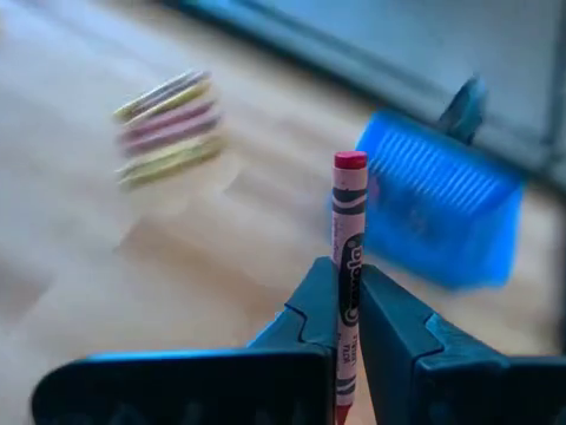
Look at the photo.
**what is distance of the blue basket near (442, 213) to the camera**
14.7 in.

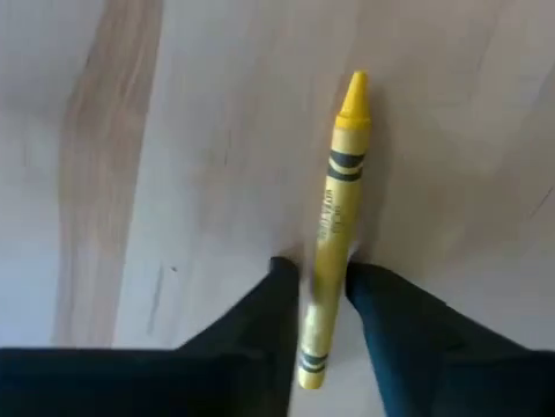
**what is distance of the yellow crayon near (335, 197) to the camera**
3.3 in.

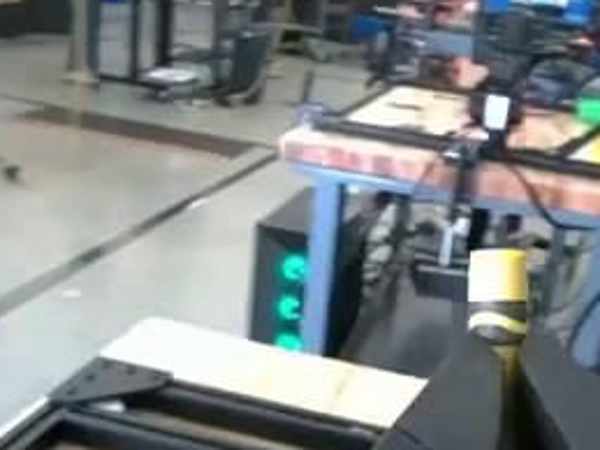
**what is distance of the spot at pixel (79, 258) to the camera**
121.0 in.

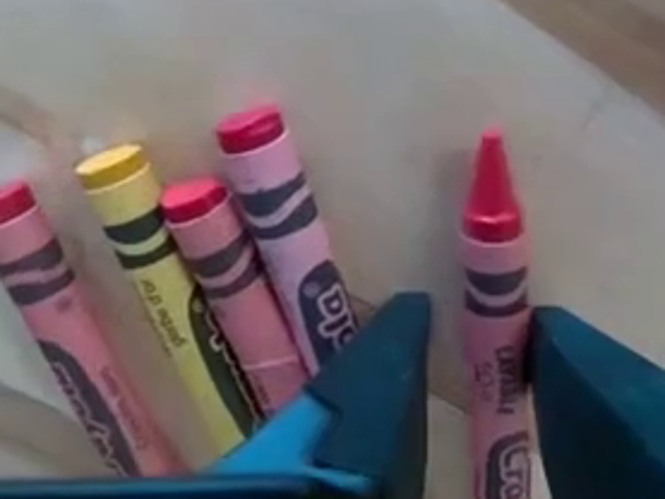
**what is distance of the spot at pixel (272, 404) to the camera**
4.6 in.

